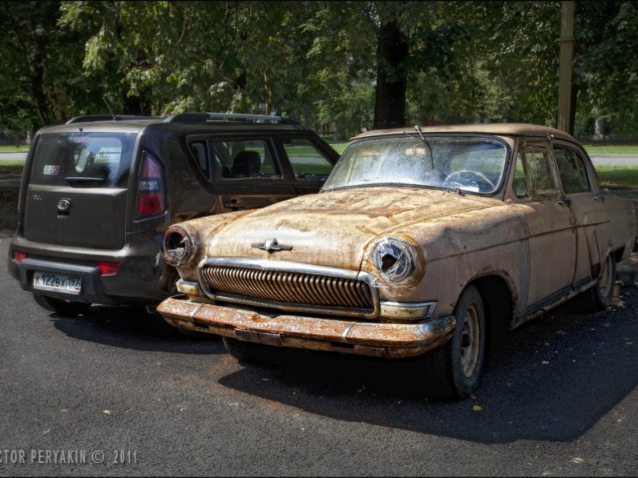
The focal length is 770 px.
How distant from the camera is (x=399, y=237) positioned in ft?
14.3

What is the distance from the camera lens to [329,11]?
1013 centimetres

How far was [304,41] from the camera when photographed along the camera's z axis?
1266 cm

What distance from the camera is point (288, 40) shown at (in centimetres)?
1150

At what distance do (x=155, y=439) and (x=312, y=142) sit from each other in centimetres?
431

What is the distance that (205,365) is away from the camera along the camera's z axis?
5740mm

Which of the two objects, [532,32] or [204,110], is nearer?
[204,110]

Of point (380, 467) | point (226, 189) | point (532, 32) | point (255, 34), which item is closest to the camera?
point (380, 467)

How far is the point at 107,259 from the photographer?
19.7 ft

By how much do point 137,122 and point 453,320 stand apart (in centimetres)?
338

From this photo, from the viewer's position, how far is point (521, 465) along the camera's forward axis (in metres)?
3.87

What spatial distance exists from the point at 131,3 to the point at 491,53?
11.5 metres

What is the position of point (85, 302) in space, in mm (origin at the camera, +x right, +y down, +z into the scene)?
(-1982, 537, 6573)

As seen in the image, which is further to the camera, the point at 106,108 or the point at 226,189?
the point at 106,108

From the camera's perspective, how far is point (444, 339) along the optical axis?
4.39m

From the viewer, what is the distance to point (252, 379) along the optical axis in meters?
5.38

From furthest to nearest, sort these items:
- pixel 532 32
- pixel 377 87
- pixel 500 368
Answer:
1. pixel 532 32
2. pixel 377 87
3. pixel 500 368

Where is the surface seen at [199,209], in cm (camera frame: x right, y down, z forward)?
(-98, -24, 635)

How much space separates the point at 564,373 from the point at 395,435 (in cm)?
170

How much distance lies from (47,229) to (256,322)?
2.64 metres

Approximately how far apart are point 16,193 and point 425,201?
17.8 meters

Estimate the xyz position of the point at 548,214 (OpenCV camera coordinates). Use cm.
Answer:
(172, -18, 578)

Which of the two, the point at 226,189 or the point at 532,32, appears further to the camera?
the point at 532,32
